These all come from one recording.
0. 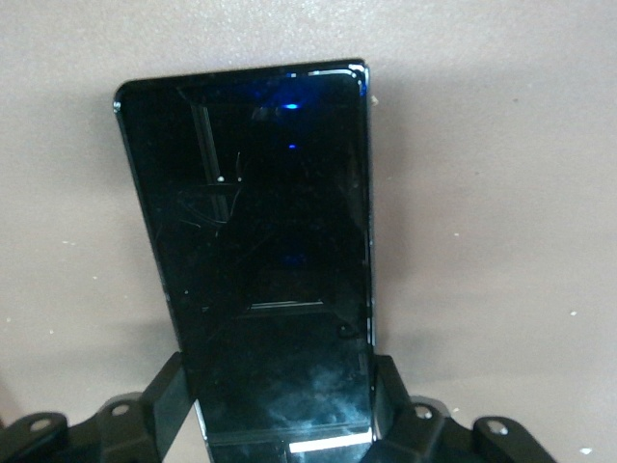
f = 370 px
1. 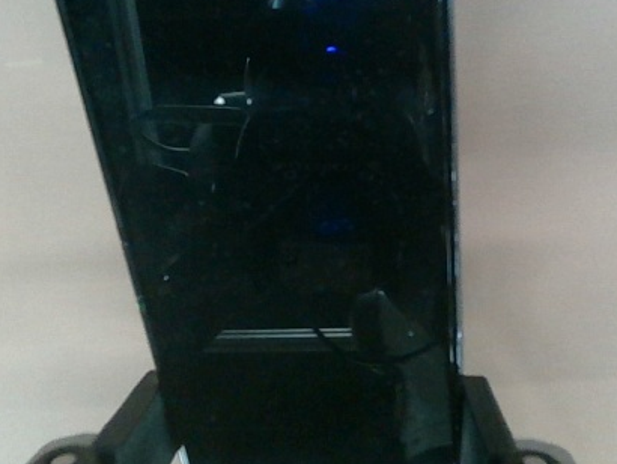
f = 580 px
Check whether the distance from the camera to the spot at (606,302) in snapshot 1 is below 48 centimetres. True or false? true
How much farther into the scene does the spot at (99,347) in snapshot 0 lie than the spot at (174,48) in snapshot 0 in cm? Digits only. 4.3
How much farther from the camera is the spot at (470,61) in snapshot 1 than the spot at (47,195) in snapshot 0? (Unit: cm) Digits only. 4.3
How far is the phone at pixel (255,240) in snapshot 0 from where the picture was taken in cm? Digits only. 11.8
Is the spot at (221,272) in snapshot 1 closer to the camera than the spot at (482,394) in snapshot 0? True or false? true
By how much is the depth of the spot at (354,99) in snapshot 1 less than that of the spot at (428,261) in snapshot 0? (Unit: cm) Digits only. 2.9
